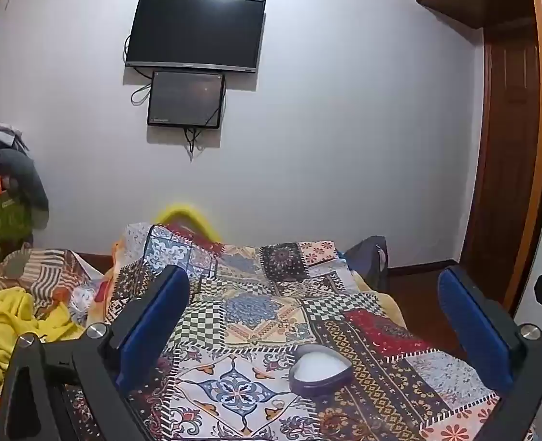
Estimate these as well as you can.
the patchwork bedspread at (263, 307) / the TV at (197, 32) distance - 140 centimeters
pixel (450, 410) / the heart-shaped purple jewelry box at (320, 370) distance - 22 centimeters
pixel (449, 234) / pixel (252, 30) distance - 207 centimeters
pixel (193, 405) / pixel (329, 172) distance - 157 centimeters
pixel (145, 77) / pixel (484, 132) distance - 235 centimeters
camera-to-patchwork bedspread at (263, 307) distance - 62 centimeters
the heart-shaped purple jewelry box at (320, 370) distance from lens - 43 centimeters
